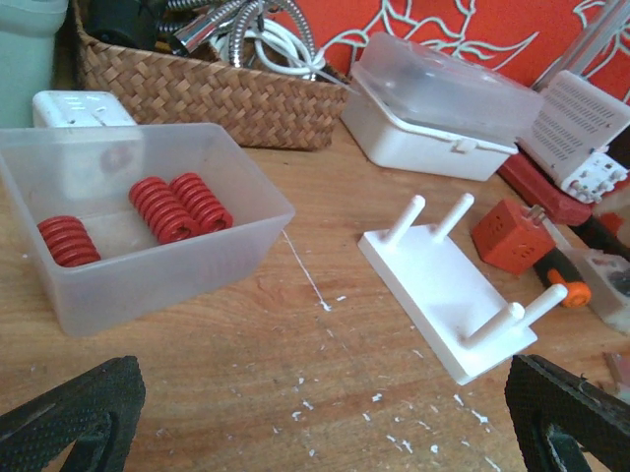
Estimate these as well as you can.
Which way should I jog the tool to line it up with the shorter red spring @ (189,187), left or right? left
Tell me the distance from the viewpoint to the shorter red spring @ (189,187). In millimeters, please. Leave out the unit. 296
How far away from the fingertips is the large red coil spring @ (171,223), in millimeters? Leave out the unit. 202
With 500 mm more along my pointing direction, would I still be short of the white base plate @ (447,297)? (Y/N) N.
Say whether the arm needs to shift left or right to align with the white base plate. right
